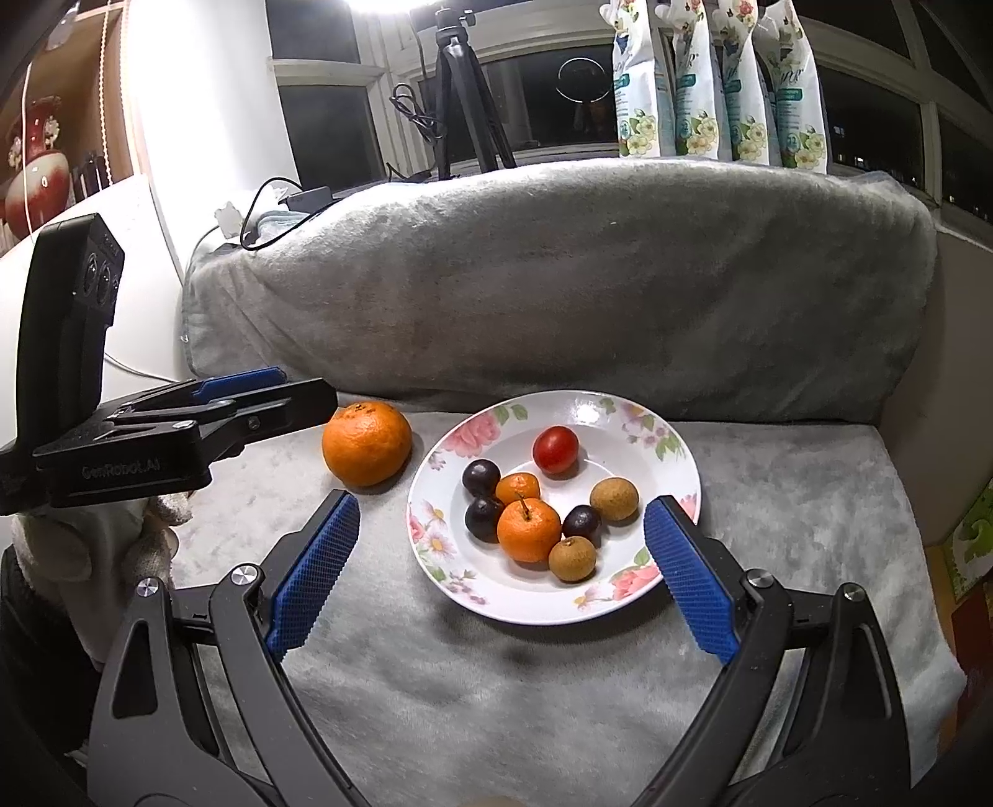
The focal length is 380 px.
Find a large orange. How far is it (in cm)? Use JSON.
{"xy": [367, 438], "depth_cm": 26.6}
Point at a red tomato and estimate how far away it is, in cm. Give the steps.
Position in the image: (557, 446)
Edges: (538, 466), (573, 432)
Span in pixels = sqrt((573 - 538)**2 + (466 - 432)**2) = 49 px
Physical span ~ 3.2 cm
Depth = focal length * physical span / span in pixels = 380 * 3.2 / 49 = 24.8 cm
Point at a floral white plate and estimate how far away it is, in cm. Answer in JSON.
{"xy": [625, 441], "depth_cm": 25.3}
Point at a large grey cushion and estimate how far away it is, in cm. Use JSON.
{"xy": [705, 290], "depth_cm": 22.0}
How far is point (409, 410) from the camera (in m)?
0.369
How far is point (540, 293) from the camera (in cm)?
25.5
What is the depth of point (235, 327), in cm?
41.7
